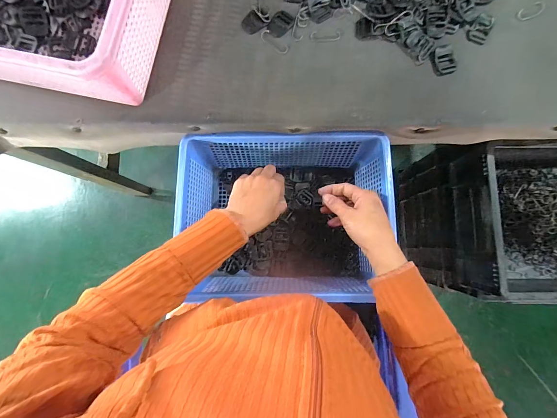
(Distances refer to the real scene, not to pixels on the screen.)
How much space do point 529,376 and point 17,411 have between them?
1.48 metres

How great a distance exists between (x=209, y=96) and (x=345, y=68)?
19.5cm

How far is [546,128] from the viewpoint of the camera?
39.6cm

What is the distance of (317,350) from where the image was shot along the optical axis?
217 millimetres

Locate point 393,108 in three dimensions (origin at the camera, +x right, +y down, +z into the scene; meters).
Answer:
(0.161, -0.142, 0.387)

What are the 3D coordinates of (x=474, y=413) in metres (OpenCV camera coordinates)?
(0.186, 0.195, 0.264)

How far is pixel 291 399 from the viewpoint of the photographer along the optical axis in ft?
0.57

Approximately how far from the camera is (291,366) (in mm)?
196

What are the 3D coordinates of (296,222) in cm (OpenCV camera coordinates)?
(3.0, 2.3, 46.3)

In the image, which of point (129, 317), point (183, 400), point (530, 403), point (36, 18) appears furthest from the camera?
point (530, 403)

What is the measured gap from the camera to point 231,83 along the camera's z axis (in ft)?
1.25

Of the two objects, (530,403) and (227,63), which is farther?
(530,403)

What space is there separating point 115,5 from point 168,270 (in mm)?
265

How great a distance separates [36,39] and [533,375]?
167.6 cm

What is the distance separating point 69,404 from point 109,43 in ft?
0.97

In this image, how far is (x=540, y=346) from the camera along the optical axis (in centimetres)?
101.3

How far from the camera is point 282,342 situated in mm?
221

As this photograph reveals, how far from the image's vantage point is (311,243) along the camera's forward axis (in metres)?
0.46

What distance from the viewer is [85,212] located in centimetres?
103.7

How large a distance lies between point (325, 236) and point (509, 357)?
110.1cm

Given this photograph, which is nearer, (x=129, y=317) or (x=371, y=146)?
(x=129, y=317)

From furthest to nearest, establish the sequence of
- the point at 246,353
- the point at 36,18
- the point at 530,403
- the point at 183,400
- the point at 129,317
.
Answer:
1. the point at 530,403
2. the point at 36,18
3. the point at 129,317
4. the point at 246,353
5. the point at 183,400

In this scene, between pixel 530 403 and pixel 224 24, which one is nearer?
pixel 224 24
